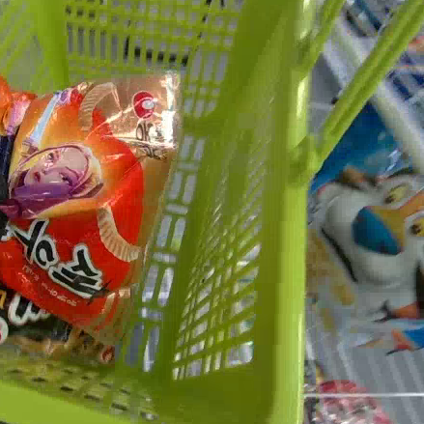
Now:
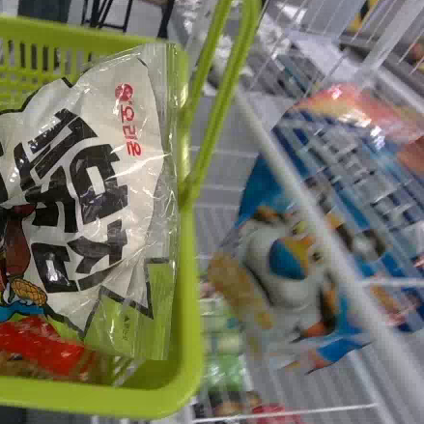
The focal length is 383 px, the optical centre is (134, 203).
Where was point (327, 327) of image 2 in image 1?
[423, 310]
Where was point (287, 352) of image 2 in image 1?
[368, 330]
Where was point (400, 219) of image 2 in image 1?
out of view
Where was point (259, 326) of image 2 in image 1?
[337, 301]
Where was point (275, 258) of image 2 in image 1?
[362, 228]
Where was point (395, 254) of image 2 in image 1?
out of view
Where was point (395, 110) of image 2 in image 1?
out of view
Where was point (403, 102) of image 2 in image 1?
out of view
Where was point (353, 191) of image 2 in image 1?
out of view
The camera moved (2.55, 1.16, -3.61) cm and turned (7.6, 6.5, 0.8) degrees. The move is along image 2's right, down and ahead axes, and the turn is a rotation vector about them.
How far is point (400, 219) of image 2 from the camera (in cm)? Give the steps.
Same point in image 1: out of view, so can't triangulate
Estimated depth ≈ 35.8 cm
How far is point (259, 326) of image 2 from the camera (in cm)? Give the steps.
Same point in image 1: (337, 301)
Lens distortion: small
With the camera's turn undone = (337, 301) rotated by (-7.6, -6.5, -0.8) degrees = (293, 348)
Parallax in x = 293 - 259 = 34 px
Pixels from centre = 293 - 134 = 159 px
Depth = (focal length * move right - pixels from centre * move ahead) / parallax = (383 * 2.55 - 159 * (-3.61)) / 34 = (976.65 - (-573.99)) / 34 = 1550.64 / 34 = 45.6 cm
